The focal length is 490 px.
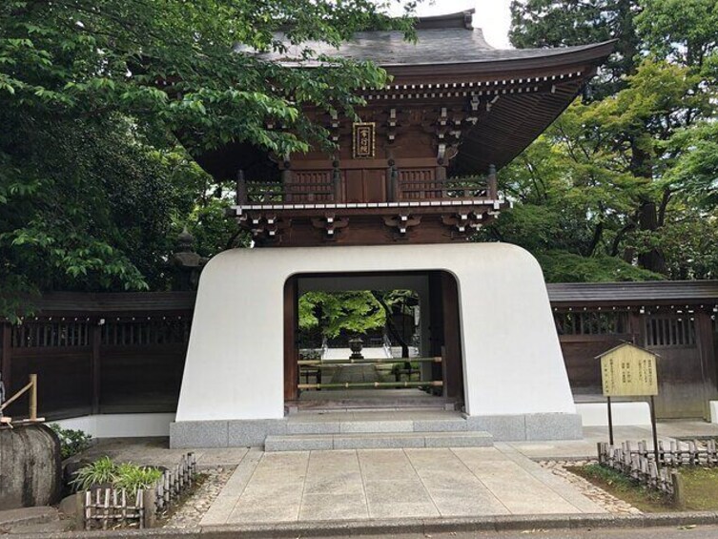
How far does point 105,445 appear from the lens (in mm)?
9005

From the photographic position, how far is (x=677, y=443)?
687 centimetres

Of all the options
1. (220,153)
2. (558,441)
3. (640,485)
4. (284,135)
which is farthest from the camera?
(220,153)

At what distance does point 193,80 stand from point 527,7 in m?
19.4

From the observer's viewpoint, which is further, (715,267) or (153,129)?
(715,267)

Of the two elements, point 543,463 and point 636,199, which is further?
point 636,199

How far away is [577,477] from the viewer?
21.6 feet

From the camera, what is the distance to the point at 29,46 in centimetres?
526

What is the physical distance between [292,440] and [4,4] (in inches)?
287

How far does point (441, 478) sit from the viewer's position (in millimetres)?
6505

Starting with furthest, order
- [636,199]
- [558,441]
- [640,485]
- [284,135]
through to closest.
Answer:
1. [636,199]
2. [558,441]
3. [284,135]
4. [640,485]

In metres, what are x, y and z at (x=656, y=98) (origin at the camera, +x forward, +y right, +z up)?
(15.51, 9.13, 5.25)

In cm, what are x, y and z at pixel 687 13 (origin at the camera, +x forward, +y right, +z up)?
(1638, 1062, 829)

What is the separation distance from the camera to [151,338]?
1005 centimetres

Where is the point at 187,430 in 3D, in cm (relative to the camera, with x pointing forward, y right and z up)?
(837, -295, -277)

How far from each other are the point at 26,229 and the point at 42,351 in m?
4.07

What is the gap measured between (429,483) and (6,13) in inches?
315

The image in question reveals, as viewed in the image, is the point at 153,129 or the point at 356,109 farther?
the point at 356,109

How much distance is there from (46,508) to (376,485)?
155 inches

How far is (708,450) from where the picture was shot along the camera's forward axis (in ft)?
22.4

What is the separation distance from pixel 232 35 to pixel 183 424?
6600 mm

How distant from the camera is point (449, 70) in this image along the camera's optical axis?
27.2 ft

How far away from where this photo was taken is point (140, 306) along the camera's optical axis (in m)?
9.75
